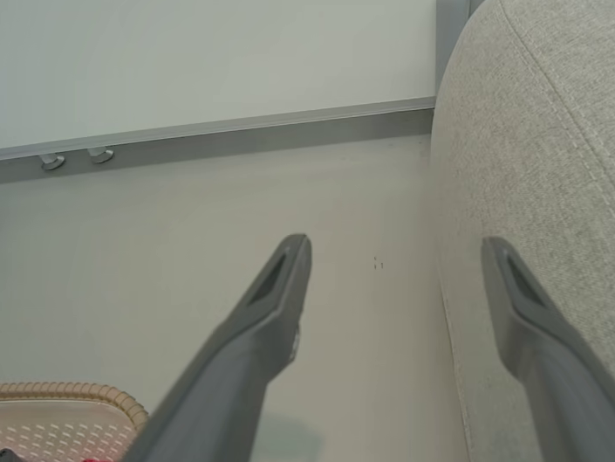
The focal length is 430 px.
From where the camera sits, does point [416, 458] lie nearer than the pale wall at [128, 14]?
yes
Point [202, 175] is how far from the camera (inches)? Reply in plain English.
The estimated depth of point [202, 175] from the camera is 28 in.
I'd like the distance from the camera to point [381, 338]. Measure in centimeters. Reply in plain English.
The z-distance from the camera to point [381, 338] is 45 cm.
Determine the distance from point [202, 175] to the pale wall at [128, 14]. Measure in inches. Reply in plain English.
Measured in 3D, the distance from point [202, 175] to the pale wall at [128, 14] is 9 in.
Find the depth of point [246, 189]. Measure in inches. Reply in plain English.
The distance from the camera to point [246, 189] is 26 in.
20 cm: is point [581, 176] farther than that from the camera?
no
